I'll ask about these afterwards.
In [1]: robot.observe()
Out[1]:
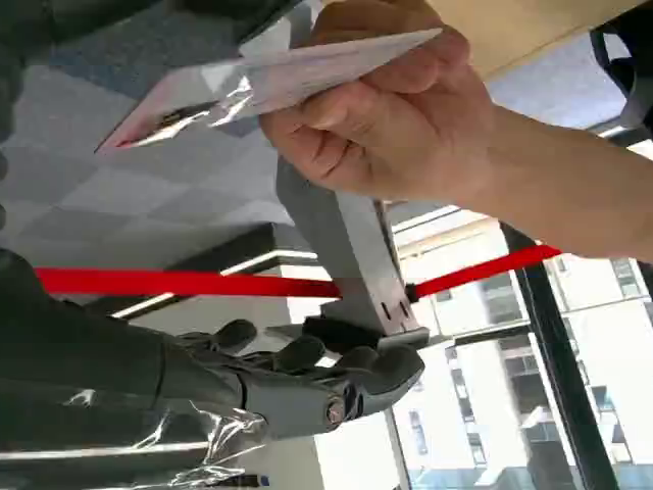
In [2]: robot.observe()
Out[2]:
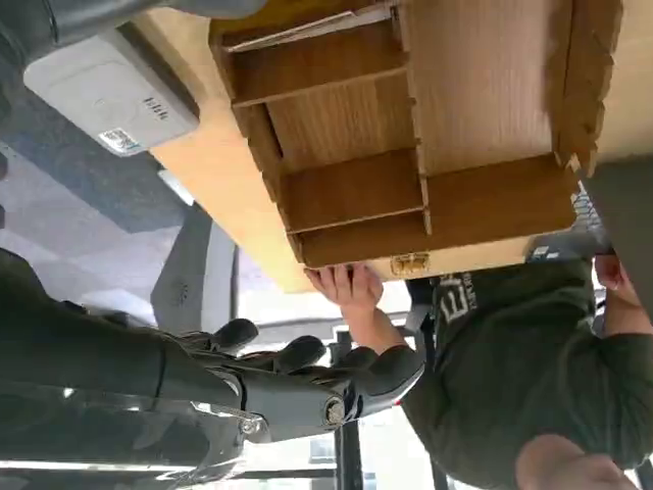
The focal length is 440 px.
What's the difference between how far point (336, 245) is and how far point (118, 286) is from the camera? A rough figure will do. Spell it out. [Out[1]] Thirty-nine centimetres
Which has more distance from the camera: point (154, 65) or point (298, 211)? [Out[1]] Point (154, 65)
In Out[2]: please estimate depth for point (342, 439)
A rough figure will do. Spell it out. Two hundred eighty-two centimetres
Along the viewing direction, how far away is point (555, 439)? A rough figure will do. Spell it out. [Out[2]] Eighty centimetres
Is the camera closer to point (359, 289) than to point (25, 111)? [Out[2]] Yes
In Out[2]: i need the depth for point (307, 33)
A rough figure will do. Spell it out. Twenty-four centimetres
